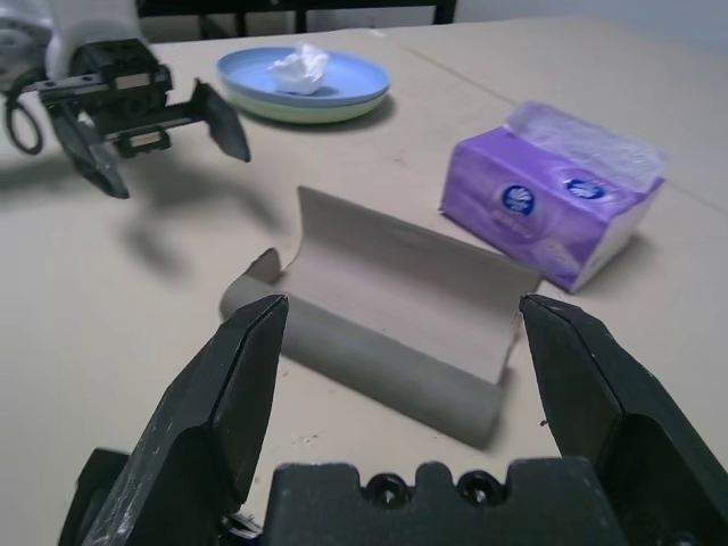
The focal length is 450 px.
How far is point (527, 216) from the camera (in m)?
0.308
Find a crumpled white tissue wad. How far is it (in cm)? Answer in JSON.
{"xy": [298, 68], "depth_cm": 47.5}
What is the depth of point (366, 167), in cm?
41.6
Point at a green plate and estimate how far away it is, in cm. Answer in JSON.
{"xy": [331, 112], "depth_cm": 44.0}
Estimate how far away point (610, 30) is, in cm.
103.5
